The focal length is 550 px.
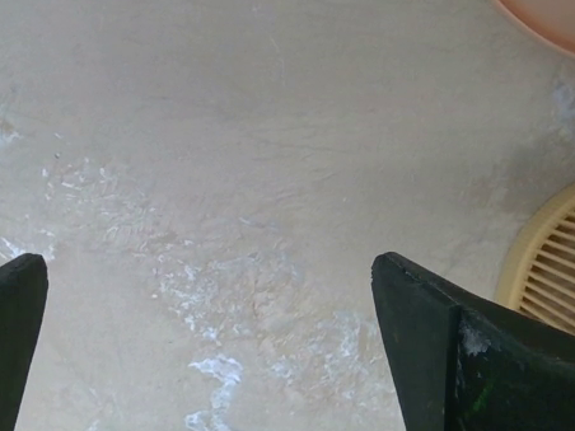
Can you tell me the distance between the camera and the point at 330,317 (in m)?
0.339

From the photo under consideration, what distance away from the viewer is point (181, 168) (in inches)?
13.20

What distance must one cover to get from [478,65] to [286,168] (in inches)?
4.78

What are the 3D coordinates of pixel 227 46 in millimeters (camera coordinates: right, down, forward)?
(-37, -102, 327)

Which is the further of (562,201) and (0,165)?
(0,165)

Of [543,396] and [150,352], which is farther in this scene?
[150,352]

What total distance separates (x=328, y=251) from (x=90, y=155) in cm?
16.0

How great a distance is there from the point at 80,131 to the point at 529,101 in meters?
0.265

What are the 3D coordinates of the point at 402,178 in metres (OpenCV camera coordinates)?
(0.065, -0.021, 0.329)

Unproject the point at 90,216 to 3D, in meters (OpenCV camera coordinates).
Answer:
(-0.127, 0.001, 0.341)

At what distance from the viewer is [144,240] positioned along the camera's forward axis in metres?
0.340

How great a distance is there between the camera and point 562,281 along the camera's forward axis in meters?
0.283

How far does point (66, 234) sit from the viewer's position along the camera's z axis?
1.125 ft

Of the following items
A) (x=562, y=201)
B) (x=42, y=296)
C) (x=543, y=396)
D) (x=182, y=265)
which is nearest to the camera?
(x=543, y=396)

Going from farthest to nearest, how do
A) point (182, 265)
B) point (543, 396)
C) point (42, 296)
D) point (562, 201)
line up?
point (182, 265) → point (562, 201) → point (42, 296) → point (543, 396)

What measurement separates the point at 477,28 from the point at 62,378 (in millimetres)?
334

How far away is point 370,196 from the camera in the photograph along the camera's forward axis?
0.331 meters

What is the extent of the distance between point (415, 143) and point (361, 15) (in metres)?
0.079

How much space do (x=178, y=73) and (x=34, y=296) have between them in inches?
8.83

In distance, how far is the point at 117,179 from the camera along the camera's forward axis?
0.338 m

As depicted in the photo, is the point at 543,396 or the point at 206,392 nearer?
the point at 543,396

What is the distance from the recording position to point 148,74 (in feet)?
1.085

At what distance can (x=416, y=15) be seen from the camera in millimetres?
320
